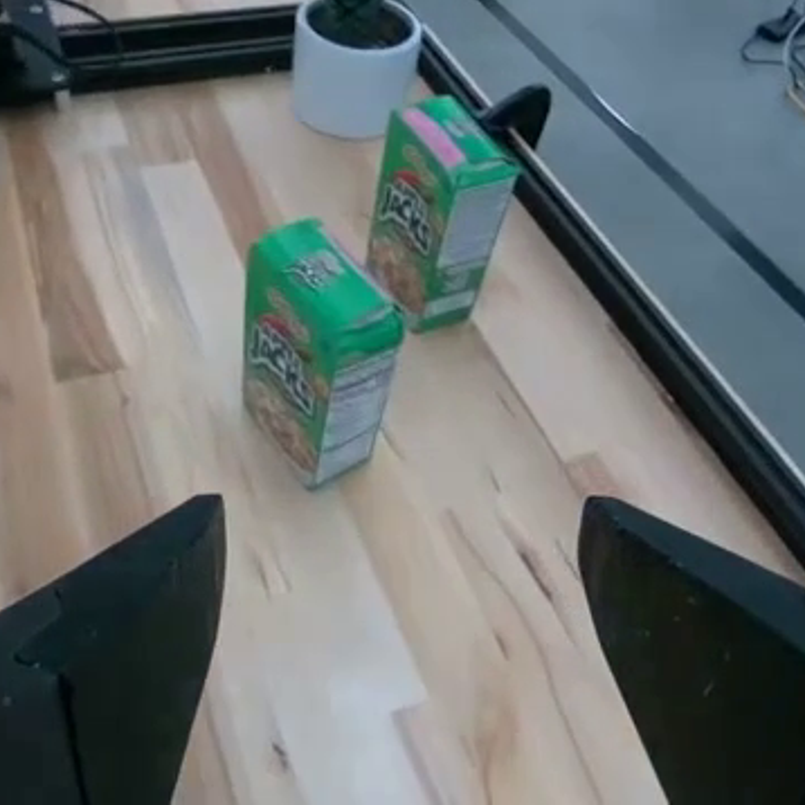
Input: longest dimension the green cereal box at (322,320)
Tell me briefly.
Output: 134 millimetres, roughly.
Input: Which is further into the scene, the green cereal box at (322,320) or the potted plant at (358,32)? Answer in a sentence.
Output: The potted plant is the more distant one.
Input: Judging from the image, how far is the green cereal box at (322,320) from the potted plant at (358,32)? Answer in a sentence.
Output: My estimate is 360 millimetres.
